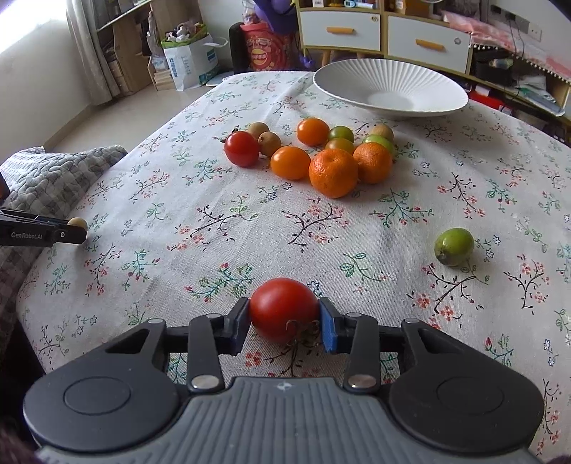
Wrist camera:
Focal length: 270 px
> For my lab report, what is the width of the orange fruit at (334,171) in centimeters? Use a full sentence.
The estimated width of the orange fruit at (334,171) is 3.9 cm.
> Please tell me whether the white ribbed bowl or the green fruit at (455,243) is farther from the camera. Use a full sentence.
Checking the white ribbed bowl against the green fruit at (455,243), the farther from the camera turns out to be the white ribbed bowl.
